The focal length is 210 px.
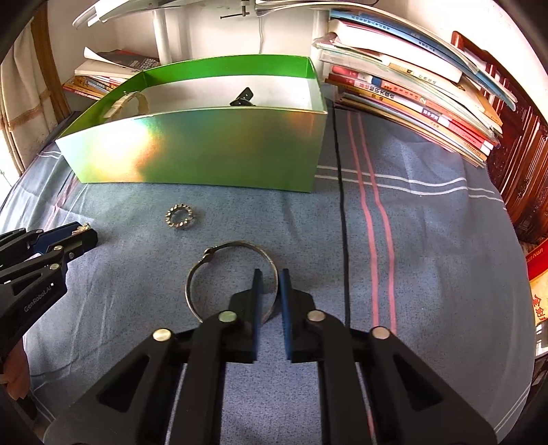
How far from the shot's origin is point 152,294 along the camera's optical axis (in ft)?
0.395

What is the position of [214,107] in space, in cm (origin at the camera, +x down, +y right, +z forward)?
(-7.1, -3.5, 11.3)

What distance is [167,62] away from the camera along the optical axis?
34.2 centimetres

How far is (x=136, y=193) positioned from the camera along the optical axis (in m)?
0.172

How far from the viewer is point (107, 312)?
0.355ft

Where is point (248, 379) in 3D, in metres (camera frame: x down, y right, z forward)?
(0.089, -0.013, 0.094)

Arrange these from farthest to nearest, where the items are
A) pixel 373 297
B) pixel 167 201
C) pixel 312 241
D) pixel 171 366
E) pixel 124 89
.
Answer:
pixel 124 89 > pixel 167 201 > pixel 312 241 > pixel 373 297 > pixel 171 366

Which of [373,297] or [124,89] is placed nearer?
[373,297]

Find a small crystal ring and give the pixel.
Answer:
(180,216)

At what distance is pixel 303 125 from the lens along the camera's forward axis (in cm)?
11.9

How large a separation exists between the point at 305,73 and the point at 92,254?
33.7 cm

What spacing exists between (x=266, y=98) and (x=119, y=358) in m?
0.350

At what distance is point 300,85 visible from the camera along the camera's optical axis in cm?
26.1

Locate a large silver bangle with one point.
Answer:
(219, 259)

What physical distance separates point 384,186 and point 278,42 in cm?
42.1

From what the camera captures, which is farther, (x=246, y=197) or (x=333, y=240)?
(x=246, y=197)

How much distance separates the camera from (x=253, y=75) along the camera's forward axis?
25.5cm

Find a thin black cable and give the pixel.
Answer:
[341, 212]

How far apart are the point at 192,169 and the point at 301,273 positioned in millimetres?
116

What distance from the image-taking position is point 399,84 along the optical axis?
0.181m
